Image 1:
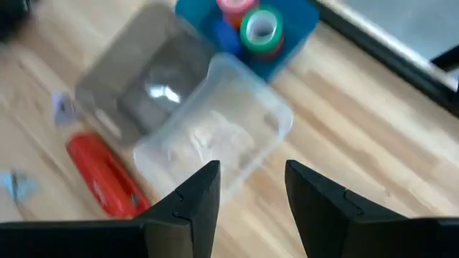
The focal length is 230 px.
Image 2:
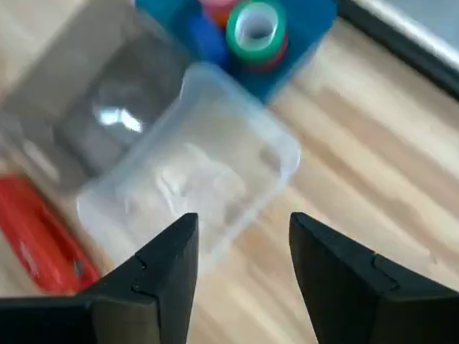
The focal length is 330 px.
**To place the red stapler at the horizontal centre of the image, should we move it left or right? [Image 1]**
right

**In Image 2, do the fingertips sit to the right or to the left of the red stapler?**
right

